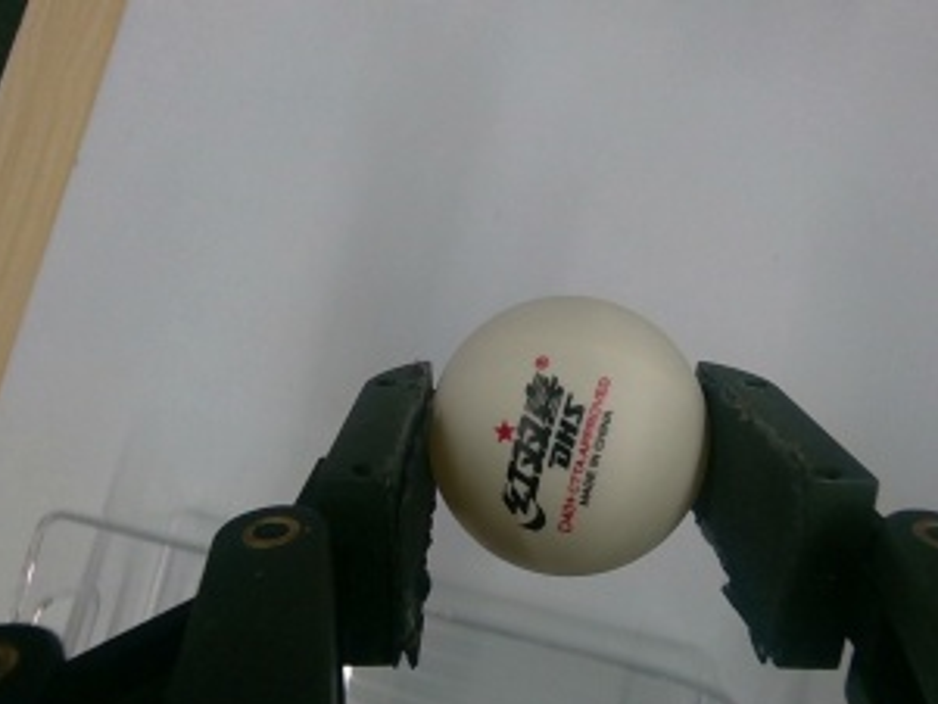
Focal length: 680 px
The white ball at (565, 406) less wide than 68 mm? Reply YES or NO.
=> YES
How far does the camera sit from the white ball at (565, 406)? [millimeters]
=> In this image, the depth of the white ball at (565, 406) is roughly 72 mm.
